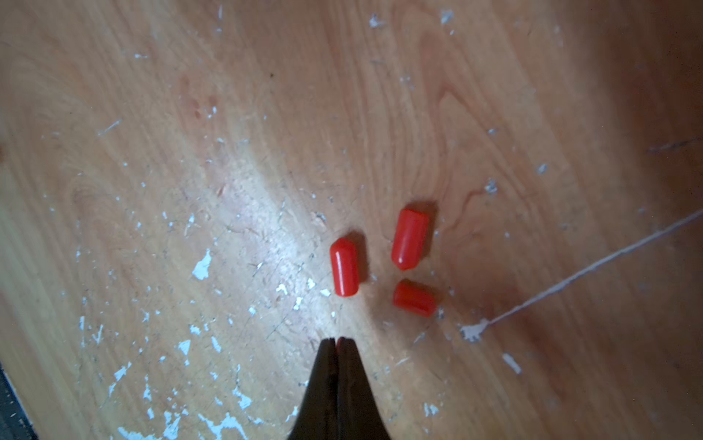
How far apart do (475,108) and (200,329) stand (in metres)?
0.179

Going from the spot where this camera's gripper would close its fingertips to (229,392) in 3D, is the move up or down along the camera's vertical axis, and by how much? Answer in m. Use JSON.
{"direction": "down", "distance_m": 0.047}

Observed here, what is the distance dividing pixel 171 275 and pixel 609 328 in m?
0.213

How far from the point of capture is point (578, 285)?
3.81 inches

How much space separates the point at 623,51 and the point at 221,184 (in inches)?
6.77

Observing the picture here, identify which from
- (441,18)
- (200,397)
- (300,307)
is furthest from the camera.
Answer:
(200,397)

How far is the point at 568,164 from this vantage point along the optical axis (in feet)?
0.304

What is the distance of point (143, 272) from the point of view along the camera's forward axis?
152 mm

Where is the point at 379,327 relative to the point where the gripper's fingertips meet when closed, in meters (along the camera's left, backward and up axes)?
(-0.016, -0.024, 0.001)

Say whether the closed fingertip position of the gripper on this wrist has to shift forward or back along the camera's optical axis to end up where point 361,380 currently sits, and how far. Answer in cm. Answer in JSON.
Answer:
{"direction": "back", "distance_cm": 2.3}

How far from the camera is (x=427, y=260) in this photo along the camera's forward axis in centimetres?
11.0

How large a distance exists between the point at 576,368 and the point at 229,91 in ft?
0.631

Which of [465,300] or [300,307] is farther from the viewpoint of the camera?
[300,307]

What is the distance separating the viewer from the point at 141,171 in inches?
5.60

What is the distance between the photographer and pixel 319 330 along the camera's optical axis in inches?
5.01

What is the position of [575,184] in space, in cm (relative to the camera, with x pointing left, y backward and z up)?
(-8.7, -9.3, 1.1)

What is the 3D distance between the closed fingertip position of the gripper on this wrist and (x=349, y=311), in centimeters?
2.8

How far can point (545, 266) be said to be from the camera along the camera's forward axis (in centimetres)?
9.9

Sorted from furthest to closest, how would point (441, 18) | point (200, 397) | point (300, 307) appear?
point (200, 397), point (300, 307), point (441, 18)

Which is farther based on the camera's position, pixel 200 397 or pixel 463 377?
pixel 200 397

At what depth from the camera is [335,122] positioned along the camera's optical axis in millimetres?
112

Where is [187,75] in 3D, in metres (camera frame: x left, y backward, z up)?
(0.082, -0.127, 0.068)

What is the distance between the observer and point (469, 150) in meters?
0.100

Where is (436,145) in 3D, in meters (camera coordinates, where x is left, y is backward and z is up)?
(-0.038, -0.103, 0.028)

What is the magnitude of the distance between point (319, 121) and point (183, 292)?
0.402 ft

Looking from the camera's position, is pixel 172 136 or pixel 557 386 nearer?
pixel 557 386

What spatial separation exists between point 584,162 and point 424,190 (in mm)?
57
